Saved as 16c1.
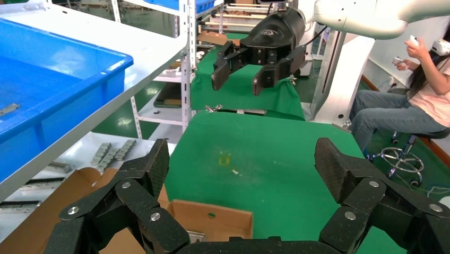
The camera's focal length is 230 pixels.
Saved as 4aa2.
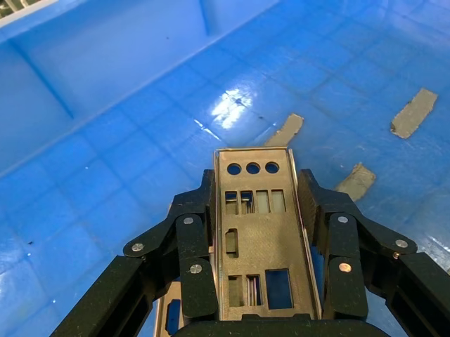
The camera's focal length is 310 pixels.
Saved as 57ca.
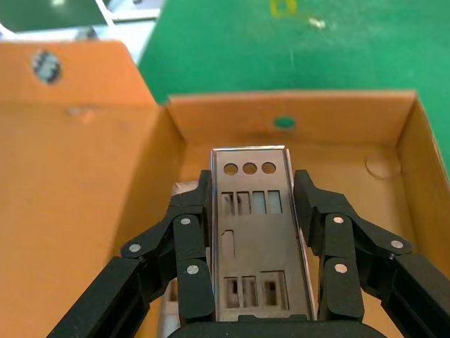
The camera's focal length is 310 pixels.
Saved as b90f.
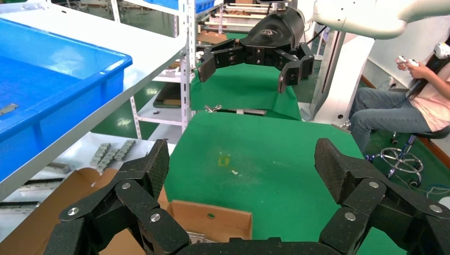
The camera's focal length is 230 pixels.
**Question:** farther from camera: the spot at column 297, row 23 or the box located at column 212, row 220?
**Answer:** the box located at column 212, row 220

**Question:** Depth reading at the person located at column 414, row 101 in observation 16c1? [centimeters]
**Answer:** approx. 140.4 cm

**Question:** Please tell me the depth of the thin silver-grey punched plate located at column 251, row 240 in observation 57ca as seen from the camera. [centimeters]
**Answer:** approx. 15.1 cm

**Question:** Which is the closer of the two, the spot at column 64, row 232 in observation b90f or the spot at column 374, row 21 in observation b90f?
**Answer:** the spot at column 64, row 232 in observation b90f

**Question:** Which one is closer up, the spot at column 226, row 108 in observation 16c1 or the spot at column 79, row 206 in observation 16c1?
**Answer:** the spot at column 79, row 206 in observation 16c1

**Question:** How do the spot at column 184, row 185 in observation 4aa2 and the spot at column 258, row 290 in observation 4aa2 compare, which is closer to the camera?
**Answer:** the spot at column 258, row 290 in observation 4aa2

